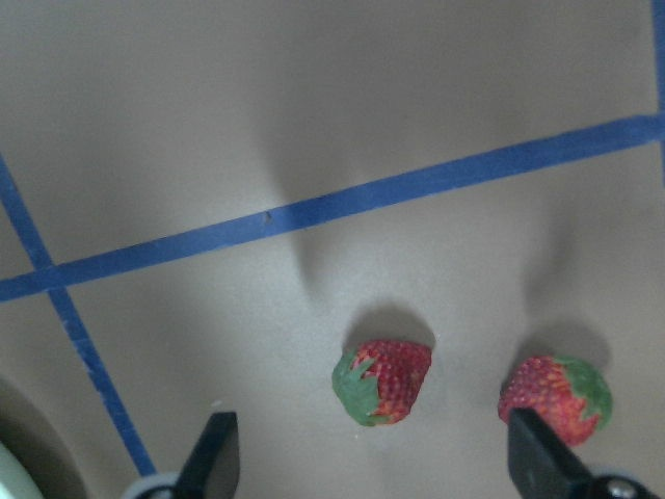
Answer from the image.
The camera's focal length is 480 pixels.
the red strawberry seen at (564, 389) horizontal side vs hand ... right
